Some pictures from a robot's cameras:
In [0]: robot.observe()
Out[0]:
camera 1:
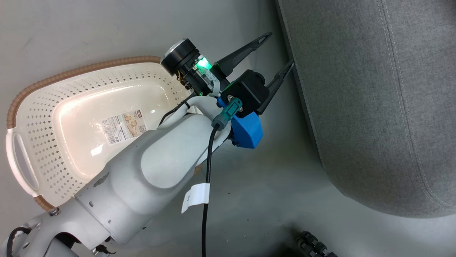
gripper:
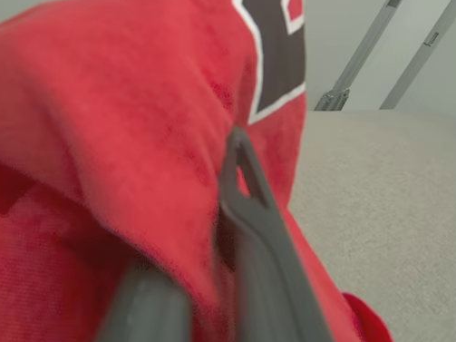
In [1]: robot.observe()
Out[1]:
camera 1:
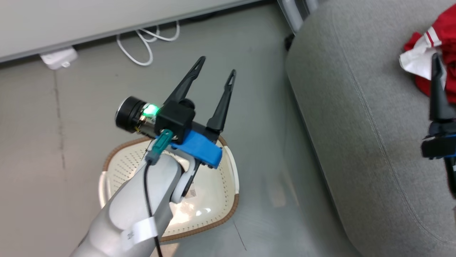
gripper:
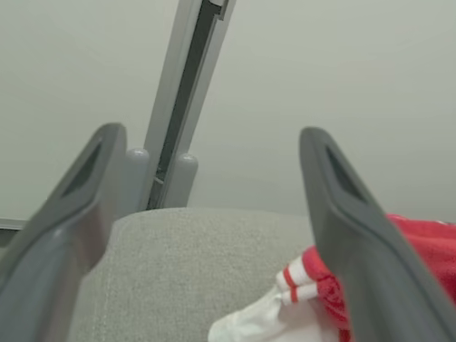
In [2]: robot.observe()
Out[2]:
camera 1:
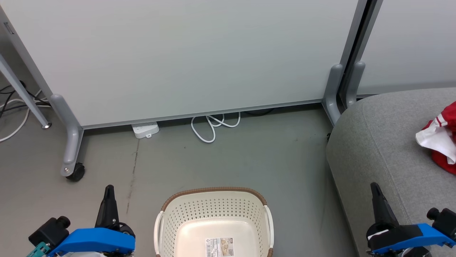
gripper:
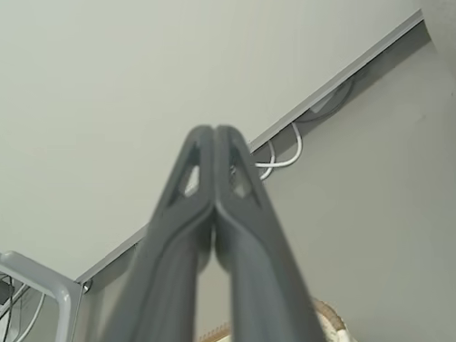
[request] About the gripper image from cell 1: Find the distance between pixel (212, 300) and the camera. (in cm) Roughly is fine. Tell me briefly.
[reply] Pixel (212, 300) appears at a camera distance of 33 cm.
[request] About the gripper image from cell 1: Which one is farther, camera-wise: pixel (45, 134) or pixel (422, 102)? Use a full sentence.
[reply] Seen from the camera, of pixel (45, 134) and pixel (422, 102) the further one is pixel (422, 102).
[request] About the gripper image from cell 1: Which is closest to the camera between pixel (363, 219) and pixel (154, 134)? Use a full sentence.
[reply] Between pixel (363, 219) and pixel (154, 134), the lens is nearest to pixel (363, 219).
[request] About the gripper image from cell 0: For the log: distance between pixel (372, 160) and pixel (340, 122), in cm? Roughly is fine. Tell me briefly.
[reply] The distance separating pixel (372, 160) and pixel (340, 122) is roughly 10 cm.
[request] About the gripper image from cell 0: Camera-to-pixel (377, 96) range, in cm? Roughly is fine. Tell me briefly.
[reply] The camera is separated from pixel (377, 96) by 120 cm.
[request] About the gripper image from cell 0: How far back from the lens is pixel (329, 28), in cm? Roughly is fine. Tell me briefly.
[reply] Pixel (329, 28) has a depth from the camera of 98 cm.
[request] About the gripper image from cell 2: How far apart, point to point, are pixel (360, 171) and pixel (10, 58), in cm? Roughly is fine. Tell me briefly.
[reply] Pixel (360, 171) and pixel (10, 58) are 59 cm apart.
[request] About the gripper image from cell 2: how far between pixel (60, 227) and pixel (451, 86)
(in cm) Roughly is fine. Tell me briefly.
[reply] The distance separating pixel (60, 227) and pixel (451, 86) is roughly 78 cm.
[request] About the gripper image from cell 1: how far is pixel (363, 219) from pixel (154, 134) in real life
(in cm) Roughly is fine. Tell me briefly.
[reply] The estimated distance from pixel (363, 219) to pixel (154, 134) is 62 cm.
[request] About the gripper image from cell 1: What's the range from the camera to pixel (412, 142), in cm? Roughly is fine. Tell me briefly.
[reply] The image puts pixel (412, 142) at a depth of 80 cm.
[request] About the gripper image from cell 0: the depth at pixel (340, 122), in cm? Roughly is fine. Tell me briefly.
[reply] The depth of pixel (340, 122) is 61 cm.
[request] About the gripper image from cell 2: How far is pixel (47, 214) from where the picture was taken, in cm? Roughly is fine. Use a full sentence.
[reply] The estimated depth of pixel (47, 214) from the camera is 90 cm.
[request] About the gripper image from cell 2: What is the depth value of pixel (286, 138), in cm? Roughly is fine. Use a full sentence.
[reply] Relative to the camera, pixel (286, 138) sits at a depth of 91 cm.
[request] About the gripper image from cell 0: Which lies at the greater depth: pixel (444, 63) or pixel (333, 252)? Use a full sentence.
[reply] Of the two, pixel (444, 63) and pixel (333, 252), the farther is pixel (444, 63).
